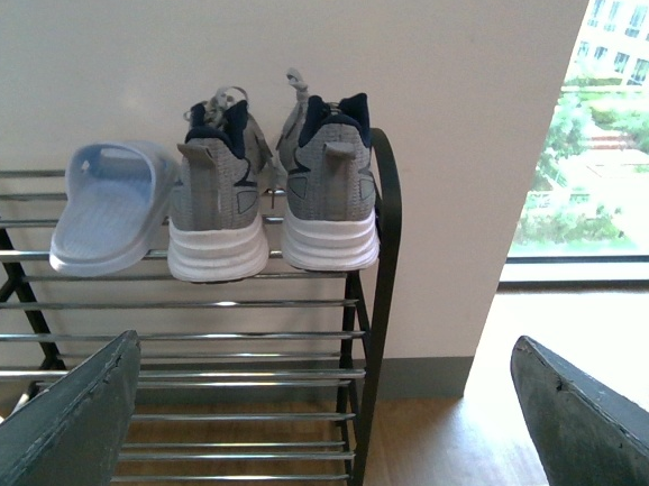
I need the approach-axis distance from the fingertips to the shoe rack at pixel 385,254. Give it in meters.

The shoe rack at pixel 385,254 is 0.22 m ahead.

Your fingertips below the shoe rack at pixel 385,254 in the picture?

Yes.

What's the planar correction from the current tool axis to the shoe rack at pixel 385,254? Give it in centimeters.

You'd move 7 cm right and 11 cm down.

